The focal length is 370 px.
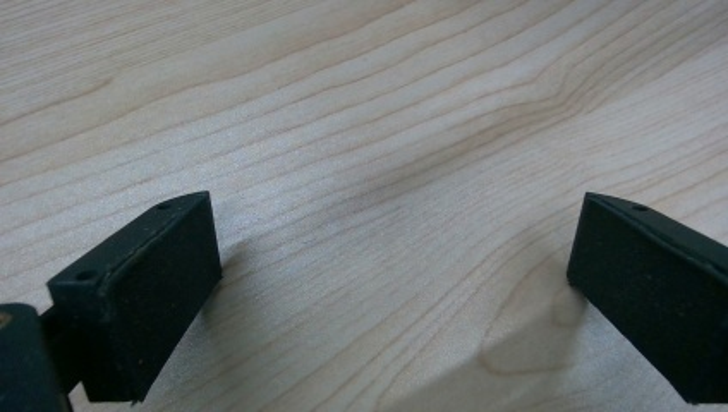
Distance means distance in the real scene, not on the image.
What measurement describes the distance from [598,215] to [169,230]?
85mm

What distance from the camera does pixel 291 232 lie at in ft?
0.33

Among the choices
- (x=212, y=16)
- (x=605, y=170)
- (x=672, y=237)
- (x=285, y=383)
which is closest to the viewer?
(x=672, y=237)

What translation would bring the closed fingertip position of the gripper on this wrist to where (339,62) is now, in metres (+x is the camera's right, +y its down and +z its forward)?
(-0.018, -0.050, 0.014)

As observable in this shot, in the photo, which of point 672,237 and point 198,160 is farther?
point 198,160

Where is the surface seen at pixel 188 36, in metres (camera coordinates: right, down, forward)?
(-0.062, -0.059, 0.130)

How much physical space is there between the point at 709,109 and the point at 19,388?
17.8 cm

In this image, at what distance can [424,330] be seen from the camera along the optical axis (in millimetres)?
91

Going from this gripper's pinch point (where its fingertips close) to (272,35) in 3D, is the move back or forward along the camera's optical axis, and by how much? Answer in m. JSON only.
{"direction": "forward", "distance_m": 0.019}

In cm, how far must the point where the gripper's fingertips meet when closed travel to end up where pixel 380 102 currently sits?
3.6

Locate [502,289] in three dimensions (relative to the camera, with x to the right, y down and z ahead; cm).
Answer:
(3.5, 2.1, 9.5)

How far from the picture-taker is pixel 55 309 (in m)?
0.05

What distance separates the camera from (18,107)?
11.6 centimetres

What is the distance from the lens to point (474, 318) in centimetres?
9.2

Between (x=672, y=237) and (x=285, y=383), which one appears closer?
(x=672, y=237)

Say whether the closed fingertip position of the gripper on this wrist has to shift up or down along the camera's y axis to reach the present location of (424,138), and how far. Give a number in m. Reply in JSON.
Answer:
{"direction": "up", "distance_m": 0.023}

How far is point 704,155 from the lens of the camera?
11.2 cm

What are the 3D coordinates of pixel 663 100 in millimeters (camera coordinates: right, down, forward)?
(97, -35, 120)

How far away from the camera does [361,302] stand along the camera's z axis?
0.306 feet

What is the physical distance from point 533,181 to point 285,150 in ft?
0.24

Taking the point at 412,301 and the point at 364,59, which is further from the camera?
the point at 364,59

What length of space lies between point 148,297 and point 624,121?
0.14 m

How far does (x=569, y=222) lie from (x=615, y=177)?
2.2 cm

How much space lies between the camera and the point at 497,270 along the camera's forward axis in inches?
3.81

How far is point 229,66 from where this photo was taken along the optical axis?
0.12 meters

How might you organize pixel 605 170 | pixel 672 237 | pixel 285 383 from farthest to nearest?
pixel 605 170, pixel 285 383, pixel 672 237

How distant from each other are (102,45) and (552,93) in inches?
6.03
